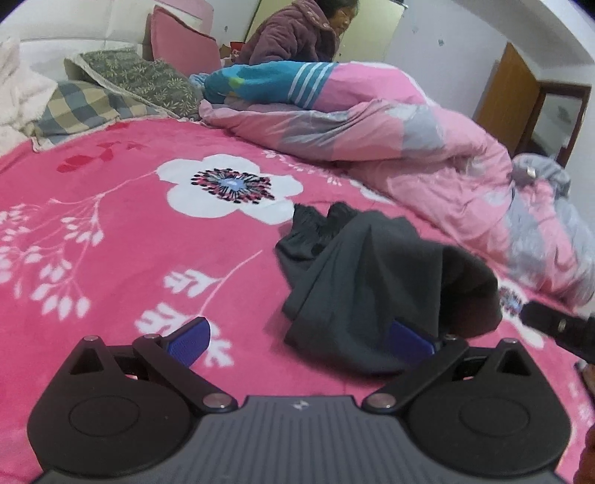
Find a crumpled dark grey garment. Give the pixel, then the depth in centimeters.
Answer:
[379,283], 20.5 centimeters

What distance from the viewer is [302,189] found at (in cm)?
51.0

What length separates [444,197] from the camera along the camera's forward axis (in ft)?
2.083

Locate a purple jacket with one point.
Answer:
(293,33)

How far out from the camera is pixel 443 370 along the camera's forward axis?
71mm

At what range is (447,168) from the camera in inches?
27.50

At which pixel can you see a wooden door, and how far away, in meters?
[509,96], 1.676 meters

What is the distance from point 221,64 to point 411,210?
4.225 feet

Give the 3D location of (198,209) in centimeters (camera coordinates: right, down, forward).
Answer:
(-12.9, -5.6, 33.6)

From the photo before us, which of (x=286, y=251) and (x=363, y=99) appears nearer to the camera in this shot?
(x=286, y=251)

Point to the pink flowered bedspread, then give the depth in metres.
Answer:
(130,231), 0.252 metres

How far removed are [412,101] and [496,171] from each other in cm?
39.3

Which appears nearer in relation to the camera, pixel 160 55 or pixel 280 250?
pixel 280 250

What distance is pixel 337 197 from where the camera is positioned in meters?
0.543

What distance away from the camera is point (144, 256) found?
231 mm

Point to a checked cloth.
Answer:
(78, 108)

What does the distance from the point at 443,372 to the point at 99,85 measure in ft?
2.807

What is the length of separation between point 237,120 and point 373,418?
72.0 cm

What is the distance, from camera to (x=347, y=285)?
0.213 meters

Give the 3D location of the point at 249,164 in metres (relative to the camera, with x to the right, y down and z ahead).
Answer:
(-0.097, -0.175, 0.524)

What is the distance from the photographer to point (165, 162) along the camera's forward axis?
41.4 cm
